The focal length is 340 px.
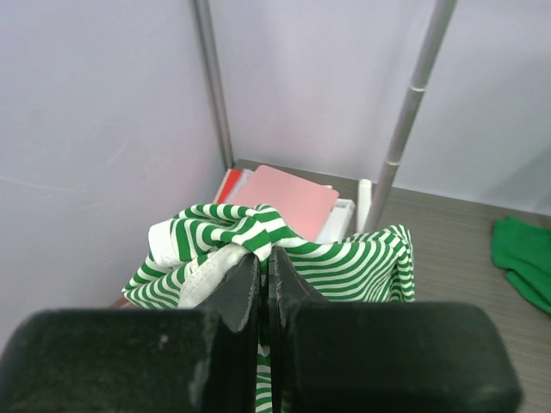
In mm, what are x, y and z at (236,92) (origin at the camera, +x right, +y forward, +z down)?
(-91, 765, -263)

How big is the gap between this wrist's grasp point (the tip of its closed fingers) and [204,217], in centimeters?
4.3

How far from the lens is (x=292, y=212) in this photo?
777 mm

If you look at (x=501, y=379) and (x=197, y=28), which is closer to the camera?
(x=501, y=379)

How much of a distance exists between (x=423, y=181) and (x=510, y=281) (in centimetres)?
28.1

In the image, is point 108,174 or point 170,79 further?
point 170,79

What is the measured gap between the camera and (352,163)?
830 millimetres

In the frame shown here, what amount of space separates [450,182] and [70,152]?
768mm

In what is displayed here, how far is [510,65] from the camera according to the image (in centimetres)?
57.1

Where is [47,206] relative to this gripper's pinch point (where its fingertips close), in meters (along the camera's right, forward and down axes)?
(-0.265, 0.244, -0.021)

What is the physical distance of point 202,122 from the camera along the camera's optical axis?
0.748 meters

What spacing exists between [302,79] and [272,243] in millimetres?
618

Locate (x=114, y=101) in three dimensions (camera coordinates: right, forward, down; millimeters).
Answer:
(-224, 465, -148)

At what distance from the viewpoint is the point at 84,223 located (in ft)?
1.503

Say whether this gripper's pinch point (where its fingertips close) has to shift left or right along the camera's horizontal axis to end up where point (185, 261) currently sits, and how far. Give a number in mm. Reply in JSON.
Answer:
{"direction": "left", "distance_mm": 42}

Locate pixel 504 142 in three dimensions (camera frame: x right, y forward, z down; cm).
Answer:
(46.5, 68.0, -13.4)

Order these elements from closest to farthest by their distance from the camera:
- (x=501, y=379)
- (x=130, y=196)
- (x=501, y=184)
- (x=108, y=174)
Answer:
1. (x=501, y=379)
2. (x=108, y=174)
3. (x=130, y=196)
4. (x=501, y=184)

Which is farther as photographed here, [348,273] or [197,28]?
[197,28]

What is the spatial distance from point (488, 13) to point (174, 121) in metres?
0.553

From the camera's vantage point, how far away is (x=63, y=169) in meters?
0.404

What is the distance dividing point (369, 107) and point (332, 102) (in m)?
0.078

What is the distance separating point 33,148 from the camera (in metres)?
0.360

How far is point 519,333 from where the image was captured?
1.979ft

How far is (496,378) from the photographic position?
0.098 feet

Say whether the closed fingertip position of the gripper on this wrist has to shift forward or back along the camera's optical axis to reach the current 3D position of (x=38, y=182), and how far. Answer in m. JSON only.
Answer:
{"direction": "forward", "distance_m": 0.225}

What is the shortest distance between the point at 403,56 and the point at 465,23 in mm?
103

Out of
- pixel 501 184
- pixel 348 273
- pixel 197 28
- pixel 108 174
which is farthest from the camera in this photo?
pixel 501 184
